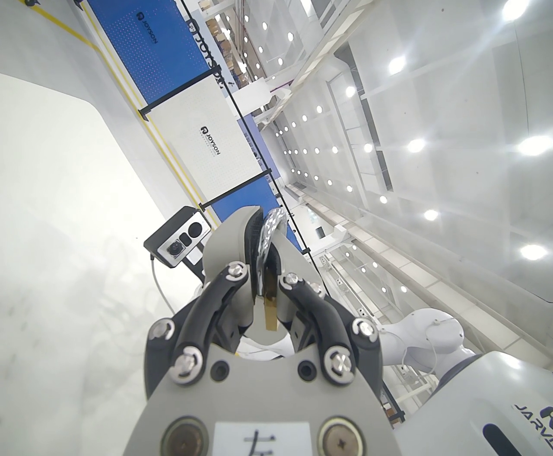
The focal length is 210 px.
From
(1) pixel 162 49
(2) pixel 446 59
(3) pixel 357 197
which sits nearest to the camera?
(1) pixel 162 49

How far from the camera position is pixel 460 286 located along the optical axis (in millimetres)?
4423

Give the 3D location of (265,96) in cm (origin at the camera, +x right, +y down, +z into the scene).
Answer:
(-10.6, -387.8, 596.6)

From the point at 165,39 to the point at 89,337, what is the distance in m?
3.164

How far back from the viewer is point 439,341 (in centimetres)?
40.2

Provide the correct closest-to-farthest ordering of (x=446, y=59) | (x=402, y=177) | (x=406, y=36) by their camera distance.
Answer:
(x=446, y=59) < (x=406, y=36) < (x=402, y=177)

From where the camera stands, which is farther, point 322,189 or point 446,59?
point 322,189

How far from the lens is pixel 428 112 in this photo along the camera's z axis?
11.198 feet

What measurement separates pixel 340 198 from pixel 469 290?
4.348m

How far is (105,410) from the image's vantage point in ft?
0.711

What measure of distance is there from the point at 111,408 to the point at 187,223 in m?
0.240

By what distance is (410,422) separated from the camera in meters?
0.335

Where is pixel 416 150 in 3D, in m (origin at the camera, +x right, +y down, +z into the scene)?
(2.928, -1.551, 3.976)

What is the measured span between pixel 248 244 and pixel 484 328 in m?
5.966

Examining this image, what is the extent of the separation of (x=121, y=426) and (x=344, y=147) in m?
6.602

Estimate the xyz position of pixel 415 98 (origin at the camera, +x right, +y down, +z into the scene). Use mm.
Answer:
(2611, -2322, 3498)

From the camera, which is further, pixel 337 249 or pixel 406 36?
pixel 337 249

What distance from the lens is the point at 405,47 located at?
10.510 feet

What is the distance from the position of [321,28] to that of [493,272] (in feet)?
19.988

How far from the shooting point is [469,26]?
2.292m

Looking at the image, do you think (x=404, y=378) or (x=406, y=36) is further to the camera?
(x=404, y=378)

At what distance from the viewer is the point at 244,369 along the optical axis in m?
0.061

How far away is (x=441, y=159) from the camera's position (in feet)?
11.878
